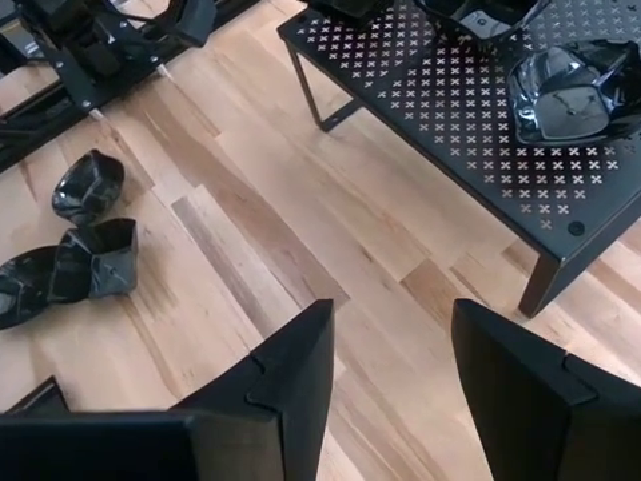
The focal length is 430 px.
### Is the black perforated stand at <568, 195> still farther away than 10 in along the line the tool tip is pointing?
No

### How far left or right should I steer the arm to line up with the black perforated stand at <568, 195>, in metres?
Right 0.125 m

